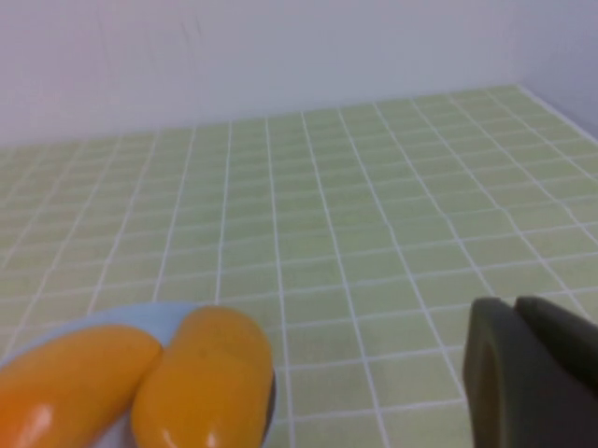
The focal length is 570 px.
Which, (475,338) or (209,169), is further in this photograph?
(209,169)

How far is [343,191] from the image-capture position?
0.618 m

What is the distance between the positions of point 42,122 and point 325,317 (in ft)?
2.072

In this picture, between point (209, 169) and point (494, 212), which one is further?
point (209, 169)

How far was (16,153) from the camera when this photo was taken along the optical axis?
0.876 metres

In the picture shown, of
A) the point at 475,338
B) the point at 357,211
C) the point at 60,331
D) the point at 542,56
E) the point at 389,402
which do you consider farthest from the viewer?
the point at 542,56

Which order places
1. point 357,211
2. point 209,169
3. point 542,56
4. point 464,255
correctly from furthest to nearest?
1. point 542,56
2. point 209,169
3. point 357,211
4. point 464,255

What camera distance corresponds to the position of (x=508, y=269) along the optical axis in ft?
1.486

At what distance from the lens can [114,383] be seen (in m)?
0.311

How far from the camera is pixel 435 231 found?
518mm

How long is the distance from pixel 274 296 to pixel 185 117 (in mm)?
496

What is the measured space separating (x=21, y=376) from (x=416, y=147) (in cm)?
53.4

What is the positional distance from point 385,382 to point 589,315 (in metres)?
0.154

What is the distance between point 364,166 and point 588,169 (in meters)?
0.236

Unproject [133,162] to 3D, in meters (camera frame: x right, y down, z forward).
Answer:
(-0.224, -0.100, 0.777)

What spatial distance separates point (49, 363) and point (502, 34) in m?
0.771

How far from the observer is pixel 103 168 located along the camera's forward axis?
2.532 ft

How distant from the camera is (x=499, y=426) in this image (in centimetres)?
6.5

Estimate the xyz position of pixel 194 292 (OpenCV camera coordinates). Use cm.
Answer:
(-8.5, 4.7, 47.2)

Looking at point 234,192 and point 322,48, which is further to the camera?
point 322,48

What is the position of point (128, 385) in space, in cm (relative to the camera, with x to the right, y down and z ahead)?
(-9.4, 8.3, 31.7)

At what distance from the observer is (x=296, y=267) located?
0.490 meters

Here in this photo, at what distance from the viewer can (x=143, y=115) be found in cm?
86.0
